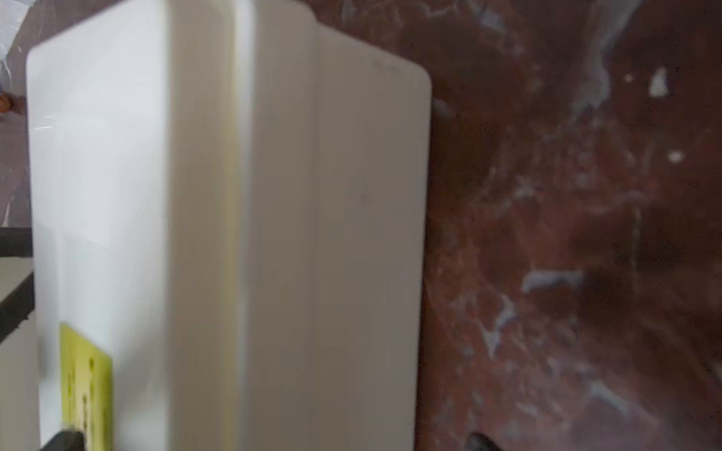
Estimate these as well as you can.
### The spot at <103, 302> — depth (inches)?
3.6 inches.

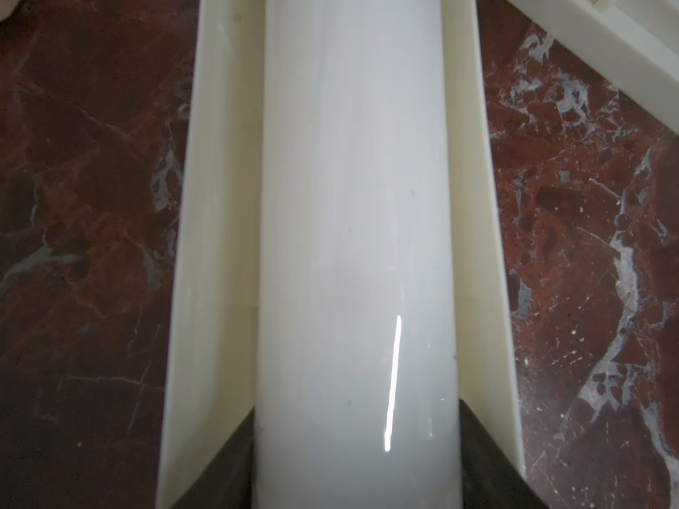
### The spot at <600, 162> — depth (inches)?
6.0 inches.

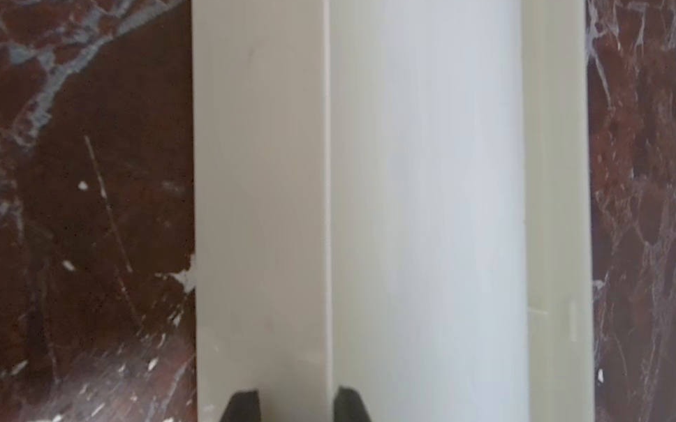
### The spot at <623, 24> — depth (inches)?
11.2 inches.

